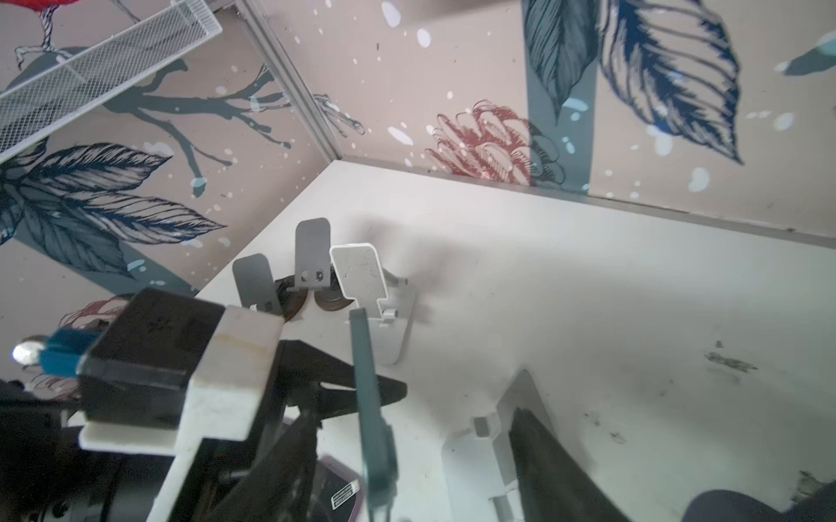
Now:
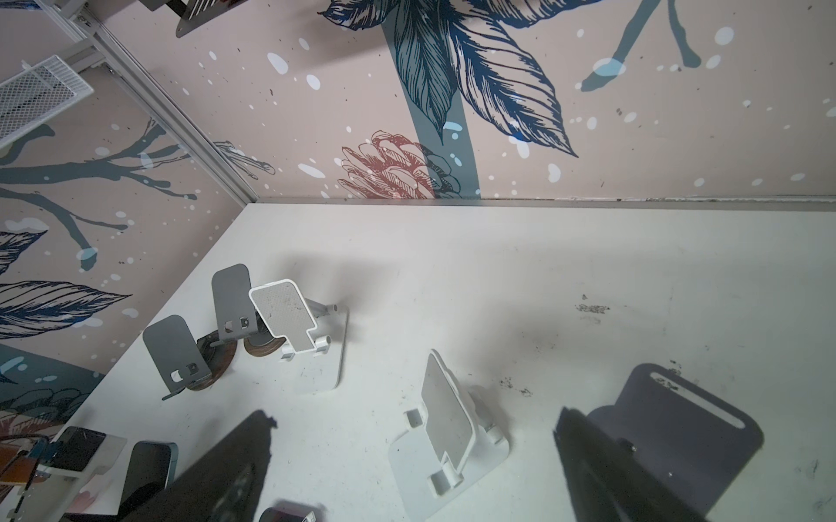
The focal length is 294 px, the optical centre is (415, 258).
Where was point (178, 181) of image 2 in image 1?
[278, 128]
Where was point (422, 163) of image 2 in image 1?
[525, 144]
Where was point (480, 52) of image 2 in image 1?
[641, 12]
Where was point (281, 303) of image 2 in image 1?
[358, 266]
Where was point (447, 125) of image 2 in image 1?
[568, 103]
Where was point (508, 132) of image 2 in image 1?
[650, 120]
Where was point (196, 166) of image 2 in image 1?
[295, 116]
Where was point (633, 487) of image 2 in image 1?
on the gripper
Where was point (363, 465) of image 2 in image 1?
[412, 451]
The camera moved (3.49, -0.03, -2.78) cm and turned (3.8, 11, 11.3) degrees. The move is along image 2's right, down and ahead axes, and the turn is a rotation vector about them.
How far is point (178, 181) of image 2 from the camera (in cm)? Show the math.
Match in image 1: (278, 128)
Lens distortion: small, but non-square pixels can throw off triangulation
Depth by eye ~ 67.1 cm
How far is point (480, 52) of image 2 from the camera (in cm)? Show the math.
Match in image 1: (641, 12)
Lens distortion: small, but non-square pixels can throw off triangulation
Depth by eye ~ 35.2 cm
